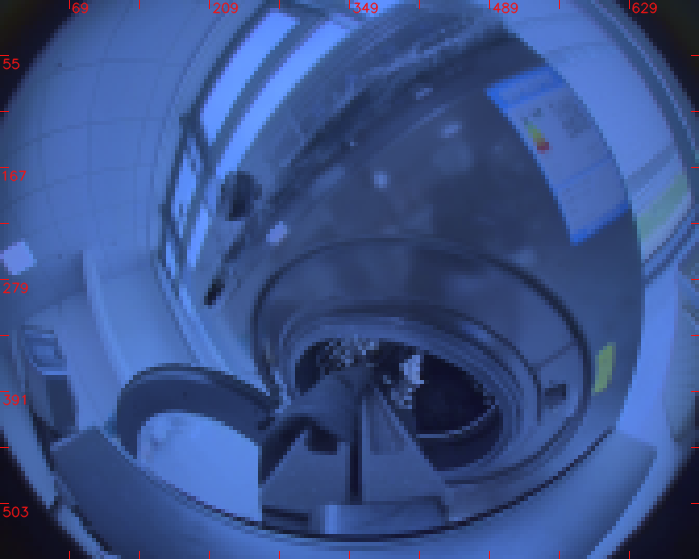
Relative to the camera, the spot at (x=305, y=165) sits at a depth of 13.1cm.
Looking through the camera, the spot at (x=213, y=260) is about 24.3cm away.
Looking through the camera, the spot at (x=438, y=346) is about 13.8cm away.
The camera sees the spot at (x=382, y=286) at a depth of 15.2cm.
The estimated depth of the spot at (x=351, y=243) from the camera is 14.5cm.
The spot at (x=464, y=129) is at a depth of 8.2cm.
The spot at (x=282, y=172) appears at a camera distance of 13.8cm.
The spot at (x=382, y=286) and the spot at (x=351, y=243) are 4.2cm apart.
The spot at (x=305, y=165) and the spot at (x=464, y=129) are 11.2cm apart.
